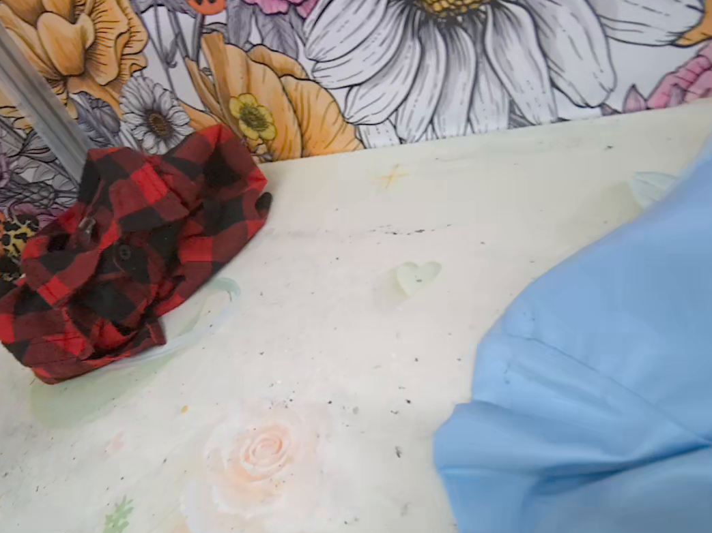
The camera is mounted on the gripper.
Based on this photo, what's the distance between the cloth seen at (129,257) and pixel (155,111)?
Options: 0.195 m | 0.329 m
0.329 m
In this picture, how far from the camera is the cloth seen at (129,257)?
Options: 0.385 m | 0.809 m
0.385 m
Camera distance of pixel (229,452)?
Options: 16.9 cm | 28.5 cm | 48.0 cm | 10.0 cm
28.5 cm
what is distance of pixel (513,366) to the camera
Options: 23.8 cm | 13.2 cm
23.8 cm
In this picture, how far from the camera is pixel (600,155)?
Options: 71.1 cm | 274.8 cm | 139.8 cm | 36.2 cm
36.2 cm
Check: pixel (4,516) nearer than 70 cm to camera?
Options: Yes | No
Yes
